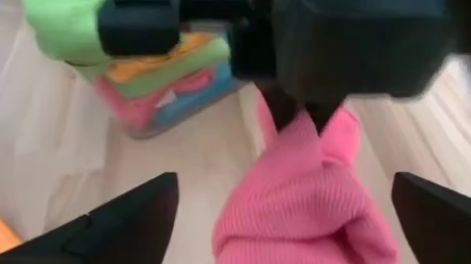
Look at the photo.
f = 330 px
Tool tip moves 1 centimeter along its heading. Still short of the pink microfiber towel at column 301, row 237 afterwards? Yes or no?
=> yes
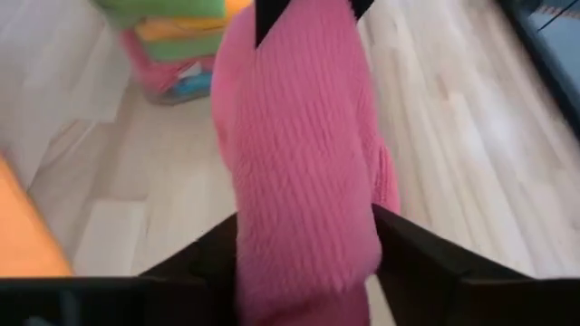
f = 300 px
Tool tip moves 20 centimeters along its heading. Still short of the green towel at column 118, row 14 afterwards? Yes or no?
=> no
